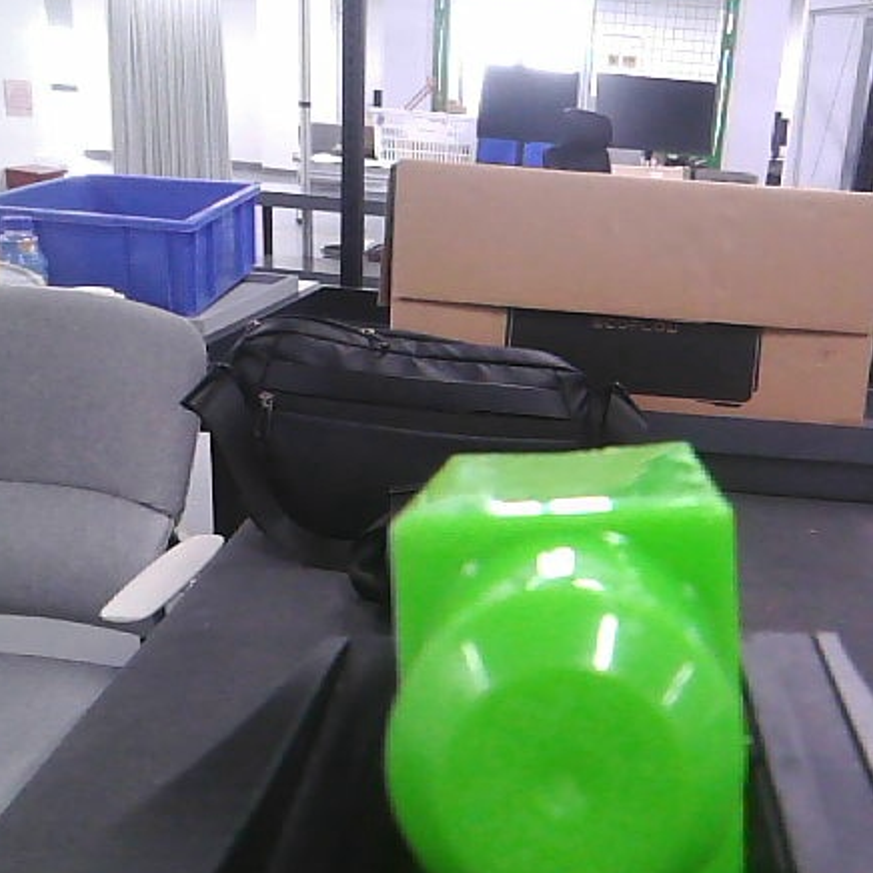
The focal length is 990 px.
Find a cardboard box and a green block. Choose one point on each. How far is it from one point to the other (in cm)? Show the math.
Cardboard box: at (639, 275), depth ≈ 89.9 cm
Green block: at (565, 581), depth ≈ 8.1 cm
Difference in the image plane ≈ 15.9 cm
Depth difference = 89.9 − 8.1 = 81.8 cm
Straight-line distance = √(difference in the image plane² + depth difference²) = √(15.9² + 81.8²) = 83.3 cm
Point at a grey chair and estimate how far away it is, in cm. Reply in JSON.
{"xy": [49, 443], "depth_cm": 117.7}
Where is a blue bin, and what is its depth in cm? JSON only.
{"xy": [117, 235], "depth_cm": 142.6}
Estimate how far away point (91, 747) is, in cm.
53.1
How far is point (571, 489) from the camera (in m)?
0.092
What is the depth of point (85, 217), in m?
1.410
